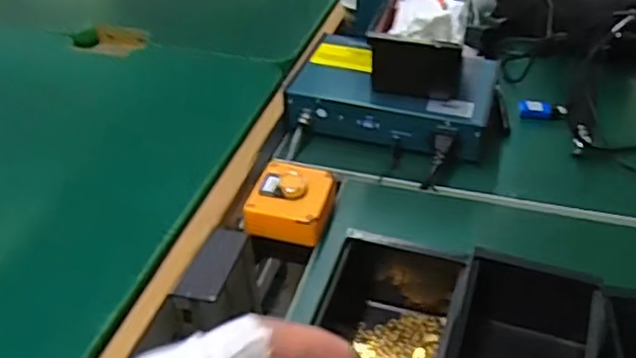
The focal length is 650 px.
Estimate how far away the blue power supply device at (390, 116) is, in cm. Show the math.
Edge pixels: (287, 87), (490, 122)
Actual span: about 25.0 cm
Span in the image = sqrt((490 - 287)^2 + (122 - 87)^2) = 206 px
Depth = focal length * actual span / span in the image = 650 * 25.0 / 206 = 78.9 cm
